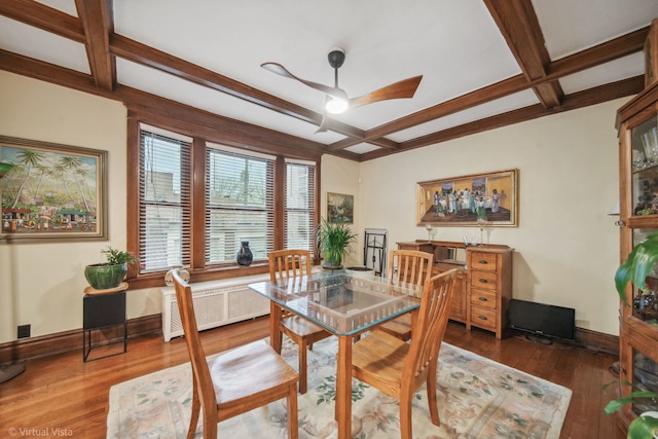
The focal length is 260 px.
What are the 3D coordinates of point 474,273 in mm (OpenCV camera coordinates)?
(1769, 663, 3111)

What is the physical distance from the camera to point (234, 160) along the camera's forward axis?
12.3 ft

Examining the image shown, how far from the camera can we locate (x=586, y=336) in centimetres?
269

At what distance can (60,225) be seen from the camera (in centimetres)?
249

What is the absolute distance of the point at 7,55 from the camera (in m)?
2.20

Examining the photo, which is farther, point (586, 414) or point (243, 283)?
point (243, 283)

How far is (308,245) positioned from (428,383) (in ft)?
10.2

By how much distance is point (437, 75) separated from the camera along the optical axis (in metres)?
2.46

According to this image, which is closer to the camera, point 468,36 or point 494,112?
point 468,36

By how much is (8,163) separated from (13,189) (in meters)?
0.32

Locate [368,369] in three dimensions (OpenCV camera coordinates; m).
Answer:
(0.24, 0.91, 1.55)

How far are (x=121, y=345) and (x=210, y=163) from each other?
2.31 meters

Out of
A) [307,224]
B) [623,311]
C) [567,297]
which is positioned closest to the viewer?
[623,311]

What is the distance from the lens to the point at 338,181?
4.86m

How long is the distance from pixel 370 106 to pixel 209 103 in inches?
76.6

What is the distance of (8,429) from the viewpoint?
1587 mm

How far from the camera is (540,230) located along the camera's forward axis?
9.89ft

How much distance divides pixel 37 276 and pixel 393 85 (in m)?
3.61

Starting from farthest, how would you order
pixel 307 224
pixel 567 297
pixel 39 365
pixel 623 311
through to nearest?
pixel 307 224 > pixel 567 297 > pixel 39 365 > pixel 623 311

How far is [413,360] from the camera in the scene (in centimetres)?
137

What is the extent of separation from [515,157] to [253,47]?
10.5 feet

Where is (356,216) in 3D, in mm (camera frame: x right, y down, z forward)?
(542, -61, 5094)

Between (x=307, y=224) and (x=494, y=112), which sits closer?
(x=494, y=112)
